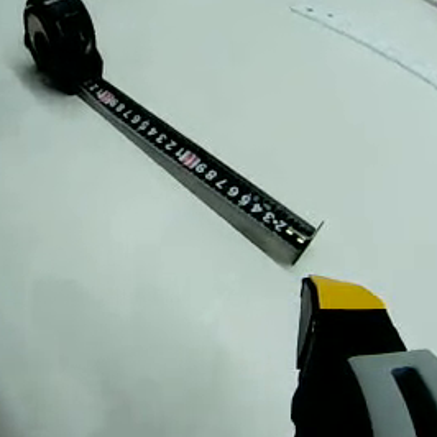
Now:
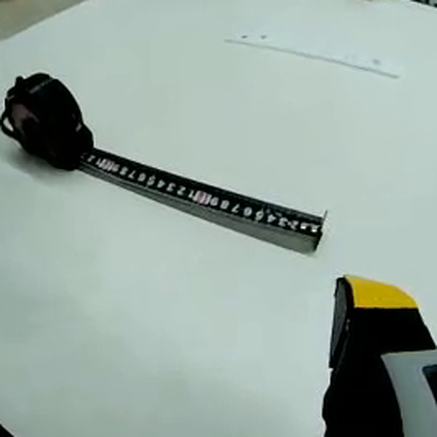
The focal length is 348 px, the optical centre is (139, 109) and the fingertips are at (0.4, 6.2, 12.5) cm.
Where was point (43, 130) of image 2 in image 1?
[52, 47]
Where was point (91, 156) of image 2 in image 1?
[94, 85]
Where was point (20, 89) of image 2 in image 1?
[39, 0]
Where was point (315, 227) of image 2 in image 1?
[303, 237]
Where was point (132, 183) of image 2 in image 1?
[124, 123]
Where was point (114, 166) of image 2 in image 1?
[112, 101]
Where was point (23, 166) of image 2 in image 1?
[26, 80]
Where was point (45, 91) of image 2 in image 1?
[61, 5]
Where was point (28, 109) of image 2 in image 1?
[41, 21]
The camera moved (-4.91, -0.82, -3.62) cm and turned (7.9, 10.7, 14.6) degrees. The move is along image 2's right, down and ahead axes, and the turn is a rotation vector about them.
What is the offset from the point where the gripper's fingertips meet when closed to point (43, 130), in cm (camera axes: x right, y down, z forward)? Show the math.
In image 1: (52, 47)
Lens distortion: small
Without the rotation = (52, 47) rotated by (-7.9, -10.7, -14.6) degrees = (-27, 126)
Shift in x = -27 - 43 = -70 px
Pixels from centre = -27 - 139 = -166 px
Depth = (focal length · move right - pixels from centre · move ahead) / shift = (348 · (-4.91) - (-166) · (-3.62)) / (-70) = (-1708.68 - 600.92) / (-70) = -2309.6 / (-70) = 33.0 cm
Right of the camera ≈ -9.3 cm
Down from the camera ≈ 2.0 cm
Offset = (right, down, depth) - fingertips = (-9.3, 2.0, 33.0) - (0.4, 6.2, 12.5) = (-9.7, -4.2, 20.5) cm
If I closed now, would that point be between the fingertips? no
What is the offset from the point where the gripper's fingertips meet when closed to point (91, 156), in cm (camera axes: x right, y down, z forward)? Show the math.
In image 1: (94, 85)
Lens distortion: small
Without the rotation = (94, 85) rotated by (-7.9, -10.7, -14.6) degrees = (27, 154)
Shift in x = 27 - 91 = -64 px
Pixels from centre = 27 - 139 = -112 px
Depth = (focal length · move right - pixels from centre · move ahead) / shift = (348 · (-4.91) - (-112) · (-3.62)) / (-64) = (-1708.68 - 405.44) / (-64) = -2114.12 / (-64) = 33.0 cm
Right of the camera = (x - centre x) · depth / focal length = (91 - 139) · 33.0 / 348 = -4.6 cm
Down from the camera = (y - centre y) · depth / focal length = (156 - 109) · 33.0 / 348 = 4.5 cm
Offset = (right, down, depth) - fingertips = (-4.6, 4.5, 33.0) - (0.4, 6.2, 12.5) = (-5.0, -1.7, 20.5) cm
If I closed now, would that point be between the fingertips? no
